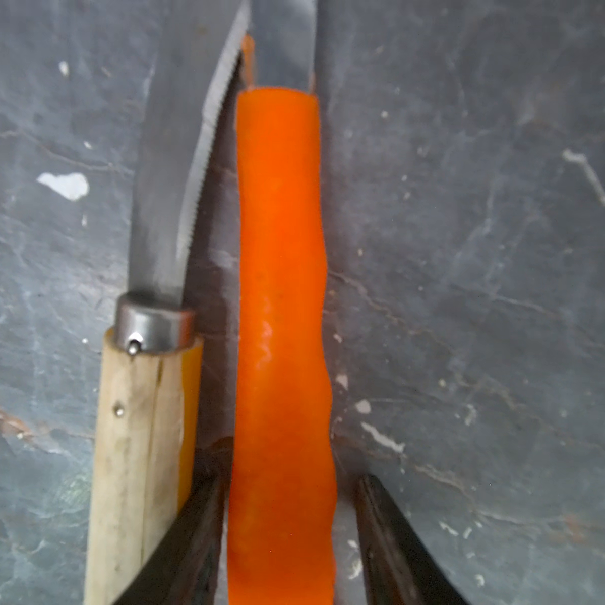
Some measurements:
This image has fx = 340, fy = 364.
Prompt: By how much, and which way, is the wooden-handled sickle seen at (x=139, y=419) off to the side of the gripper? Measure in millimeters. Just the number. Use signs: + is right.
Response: -32

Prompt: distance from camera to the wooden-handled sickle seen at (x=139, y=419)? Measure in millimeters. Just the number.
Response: 70

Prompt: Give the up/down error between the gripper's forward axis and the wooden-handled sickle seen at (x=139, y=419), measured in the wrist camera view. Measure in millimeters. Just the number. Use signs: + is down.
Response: -36

